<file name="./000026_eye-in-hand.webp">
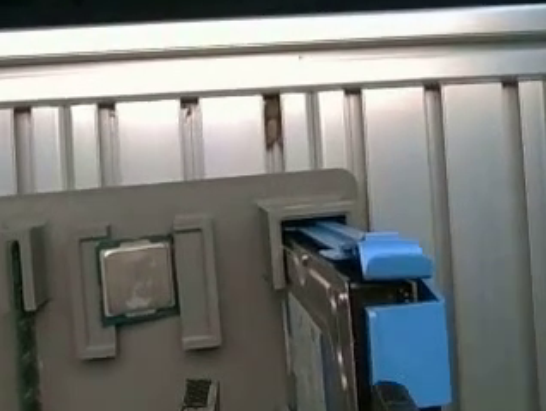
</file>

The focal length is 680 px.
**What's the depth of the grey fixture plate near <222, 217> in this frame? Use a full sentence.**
The grey fixture plate near <222, 217> has a depth from the camera of 321 millimetres.

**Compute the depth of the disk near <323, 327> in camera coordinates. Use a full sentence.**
The z-distance from the camera to the disk near <323, 327> is 211 millimetres.

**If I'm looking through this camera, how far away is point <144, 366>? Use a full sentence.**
From the lens, point <144, 366> is about 321 millimetres away.

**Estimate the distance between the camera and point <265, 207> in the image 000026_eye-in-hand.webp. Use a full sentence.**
The camera is separated from point <265, 207> in the image 000026_eye-in-hand.webp by 308 millimetres.

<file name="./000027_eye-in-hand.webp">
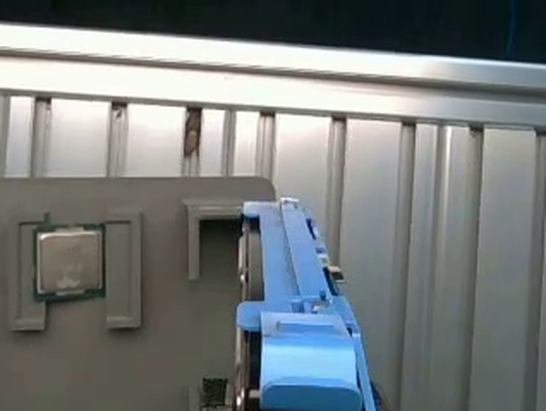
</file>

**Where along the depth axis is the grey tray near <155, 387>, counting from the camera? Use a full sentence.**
By my estimate, the grey tray near <155, 387> is 361 millimetres from the camera.

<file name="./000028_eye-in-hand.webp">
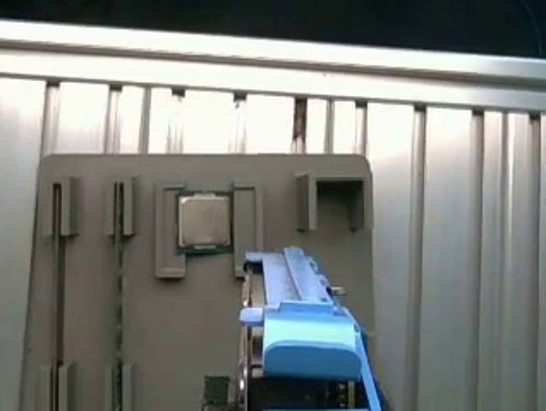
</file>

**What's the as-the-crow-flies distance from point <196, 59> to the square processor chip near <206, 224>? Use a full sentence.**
The actual distance between point <196, 59> and the square processor chip near <206, 224> is close to 108 millimetres.

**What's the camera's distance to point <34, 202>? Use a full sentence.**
The estimated depth of point <34, 202> from the camera is 424 millimetres.

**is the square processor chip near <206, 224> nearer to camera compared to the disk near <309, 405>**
no

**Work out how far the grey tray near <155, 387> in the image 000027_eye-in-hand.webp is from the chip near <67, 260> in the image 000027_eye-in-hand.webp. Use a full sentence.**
As the crow flies, the grey tray near <155, 387> in the image 000027_eye-in-hand.webp to the chip near <67, 260> in the image 000027_eye-in-hand.webp is 81 millimetres.

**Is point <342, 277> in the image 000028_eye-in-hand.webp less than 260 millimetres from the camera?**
no

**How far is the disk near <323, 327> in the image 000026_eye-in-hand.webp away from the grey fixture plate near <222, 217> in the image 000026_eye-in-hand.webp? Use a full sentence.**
As the crow flies, the disk near <323, 327> in the image 000026_eye-in-hand.webp to the grey fixture plate near <222, 217> in the image 000026_eye-in-hand.webp is 121 millimetres.

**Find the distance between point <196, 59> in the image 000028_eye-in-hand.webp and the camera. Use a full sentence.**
Point <196, 59> in the image 000028_eye-in-hand.webp sits 435 millimetres from the camera.

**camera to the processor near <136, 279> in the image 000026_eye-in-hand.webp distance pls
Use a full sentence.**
The range from the camera to the processor near <136, 279> in the image 000026_eye-in-hand.webp is 310 millimetres.

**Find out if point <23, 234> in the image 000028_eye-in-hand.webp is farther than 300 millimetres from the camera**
yes

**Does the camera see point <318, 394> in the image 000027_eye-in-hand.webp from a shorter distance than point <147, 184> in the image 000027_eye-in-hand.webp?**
yes

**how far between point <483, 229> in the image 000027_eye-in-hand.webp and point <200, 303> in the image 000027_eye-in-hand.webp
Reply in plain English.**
Straight-line distance, point <483, 229> in the image 000027_eye-in-hand.webp to point <200, 303> in the image 000027_eye-in-hand.webp: 165 millimetres.

